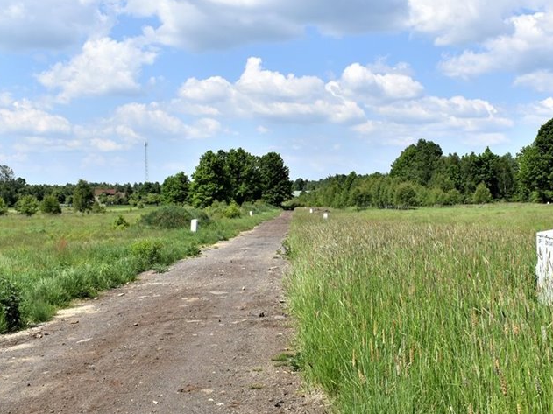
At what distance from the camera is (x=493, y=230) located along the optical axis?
11596mm

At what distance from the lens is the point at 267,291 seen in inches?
519

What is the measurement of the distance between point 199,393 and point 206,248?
832 inches

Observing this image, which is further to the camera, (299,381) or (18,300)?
(18,300)

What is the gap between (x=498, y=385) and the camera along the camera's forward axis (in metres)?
3.12

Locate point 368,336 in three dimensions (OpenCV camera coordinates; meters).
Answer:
(0.79, 1.12, 5.08)

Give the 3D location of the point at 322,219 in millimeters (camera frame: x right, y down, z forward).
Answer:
(3141, 859, 40513)

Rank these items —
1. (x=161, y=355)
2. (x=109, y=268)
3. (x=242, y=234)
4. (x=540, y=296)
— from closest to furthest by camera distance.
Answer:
1. (x=540, y=296)
2. (x=161, y=355)
3. (x=109, y=268)
4. (x=242, y=234)

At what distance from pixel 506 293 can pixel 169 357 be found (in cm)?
448

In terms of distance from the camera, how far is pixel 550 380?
286cm

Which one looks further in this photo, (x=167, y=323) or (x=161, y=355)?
(x=167, y=323)

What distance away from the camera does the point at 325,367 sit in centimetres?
574

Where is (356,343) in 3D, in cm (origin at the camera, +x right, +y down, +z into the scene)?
(67, 114, 493)

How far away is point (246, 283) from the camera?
14851mm

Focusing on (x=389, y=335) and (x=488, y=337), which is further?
(x=389, y=335)

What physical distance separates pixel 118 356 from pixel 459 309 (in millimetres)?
4913

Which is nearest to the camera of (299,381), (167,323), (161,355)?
(299,381)

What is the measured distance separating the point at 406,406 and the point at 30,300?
32.1ft

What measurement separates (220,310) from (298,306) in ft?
9.84

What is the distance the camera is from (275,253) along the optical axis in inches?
903

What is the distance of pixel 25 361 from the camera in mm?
8187

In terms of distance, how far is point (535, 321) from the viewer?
3.95 m

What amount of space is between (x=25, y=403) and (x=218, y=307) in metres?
5.40
